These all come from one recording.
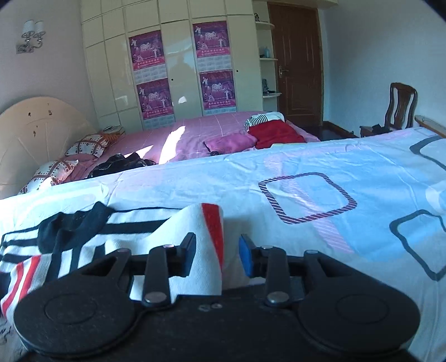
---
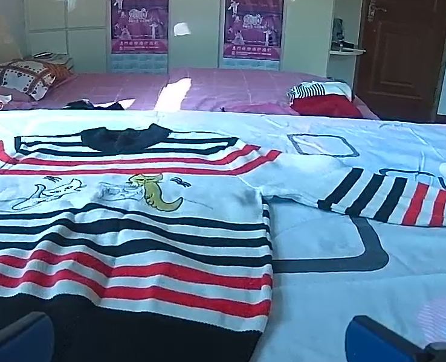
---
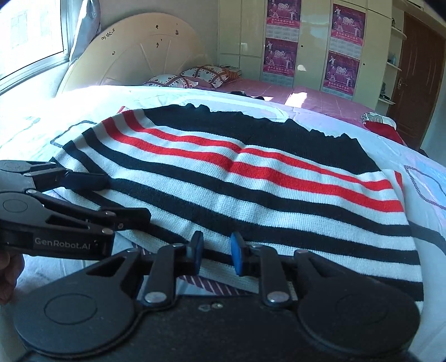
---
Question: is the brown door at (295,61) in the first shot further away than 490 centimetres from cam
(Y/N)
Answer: N

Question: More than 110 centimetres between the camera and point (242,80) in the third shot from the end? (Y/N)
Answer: Y

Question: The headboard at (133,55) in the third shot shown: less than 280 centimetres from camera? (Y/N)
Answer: Y

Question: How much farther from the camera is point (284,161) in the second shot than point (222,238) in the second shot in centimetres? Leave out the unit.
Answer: 22

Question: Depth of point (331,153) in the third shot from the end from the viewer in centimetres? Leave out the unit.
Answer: 36

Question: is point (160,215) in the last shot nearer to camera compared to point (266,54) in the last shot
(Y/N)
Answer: Y

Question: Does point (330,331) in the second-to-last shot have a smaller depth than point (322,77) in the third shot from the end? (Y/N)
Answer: Y

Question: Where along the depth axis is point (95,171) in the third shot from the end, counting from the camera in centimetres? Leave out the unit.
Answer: 86

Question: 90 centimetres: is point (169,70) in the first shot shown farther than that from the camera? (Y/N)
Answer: Y

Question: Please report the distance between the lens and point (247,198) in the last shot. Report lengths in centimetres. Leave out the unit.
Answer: 18

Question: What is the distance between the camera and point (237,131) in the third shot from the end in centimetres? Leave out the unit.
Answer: 134

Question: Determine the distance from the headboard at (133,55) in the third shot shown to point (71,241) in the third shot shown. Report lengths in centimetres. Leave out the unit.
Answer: 153

